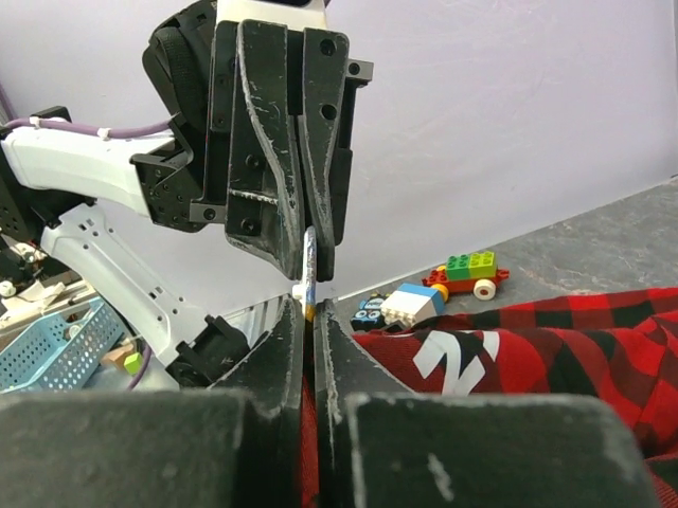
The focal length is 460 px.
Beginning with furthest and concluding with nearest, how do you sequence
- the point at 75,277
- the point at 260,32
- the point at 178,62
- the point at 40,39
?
the point at 75,277 → the point at 40,39 → the point at 178,62 → the point at 260,32

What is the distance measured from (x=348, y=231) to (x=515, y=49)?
382mm

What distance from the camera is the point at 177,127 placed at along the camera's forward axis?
0.305m

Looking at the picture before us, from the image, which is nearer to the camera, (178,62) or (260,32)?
(260,32)

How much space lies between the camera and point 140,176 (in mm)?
349

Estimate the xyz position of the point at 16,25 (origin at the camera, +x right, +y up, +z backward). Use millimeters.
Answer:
(-470, 333, -639)

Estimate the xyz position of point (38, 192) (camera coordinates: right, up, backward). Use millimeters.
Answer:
(-304, 63, -445)

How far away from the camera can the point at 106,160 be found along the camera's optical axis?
1.205 feet

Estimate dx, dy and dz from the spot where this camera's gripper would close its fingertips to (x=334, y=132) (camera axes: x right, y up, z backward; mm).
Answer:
(7, 69, -48)

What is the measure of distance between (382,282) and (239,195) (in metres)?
0.624

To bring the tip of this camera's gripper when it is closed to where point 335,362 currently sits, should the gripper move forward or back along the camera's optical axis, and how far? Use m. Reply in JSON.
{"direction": "back", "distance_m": 0.057}

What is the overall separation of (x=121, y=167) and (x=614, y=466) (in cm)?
39.1

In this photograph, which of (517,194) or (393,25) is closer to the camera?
(393,25)

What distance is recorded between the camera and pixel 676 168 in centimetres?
79.0

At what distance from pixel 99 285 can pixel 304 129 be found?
0.388 meters

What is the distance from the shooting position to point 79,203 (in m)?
0.480

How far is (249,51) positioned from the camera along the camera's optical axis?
7.75 inches

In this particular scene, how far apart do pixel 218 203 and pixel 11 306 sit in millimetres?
1343

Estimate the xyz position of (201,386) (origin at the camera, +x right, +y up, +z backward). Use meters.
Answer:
(-0.149, -0.144, -0.488)

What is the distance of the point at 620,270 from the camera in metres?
0.584

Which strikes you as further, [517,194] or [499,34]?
[517,194]

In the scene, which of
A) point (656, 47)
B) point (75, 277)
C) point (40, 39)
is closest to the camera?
point (40, 39)

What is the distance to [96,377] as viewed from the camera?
830 millimetres

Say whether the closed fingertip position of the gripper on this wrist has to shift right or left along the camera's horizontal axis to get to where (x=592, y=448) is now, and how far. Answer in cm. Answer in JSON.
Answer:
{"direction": "right", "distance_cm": 2.7}

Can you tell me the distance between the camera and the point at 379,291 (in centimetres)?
74.4

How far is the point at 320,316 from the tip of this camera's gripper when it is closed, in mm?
27

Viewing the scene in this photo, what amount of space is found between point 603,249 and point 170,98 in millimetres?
582
